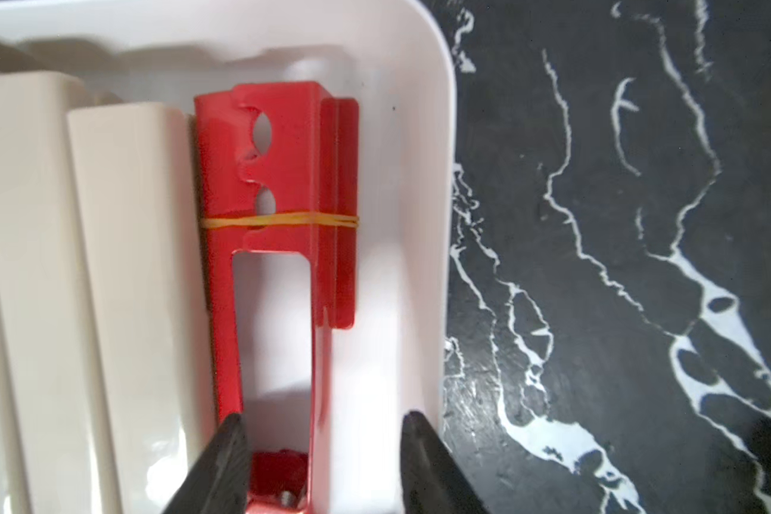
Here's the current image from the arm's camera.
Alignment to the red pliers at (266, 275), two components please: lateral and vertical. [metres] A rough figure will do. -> left 0.02 m / up 0.01 m
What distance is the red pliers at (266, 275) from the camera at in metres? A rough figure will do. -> 0.14 m
